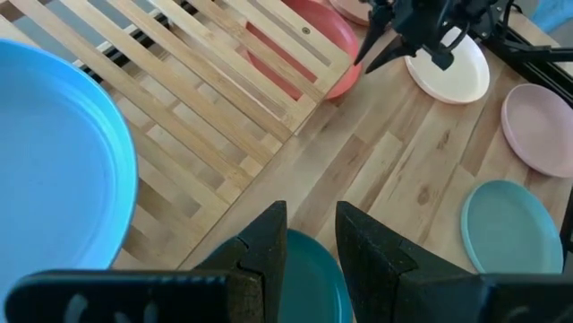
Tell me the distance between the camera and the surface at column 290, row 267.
About 37.3 centimetres.
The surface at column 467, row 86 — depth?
About 57.0 centimetres.
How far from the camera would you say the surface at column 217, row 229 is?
About 37.4 centimetres.
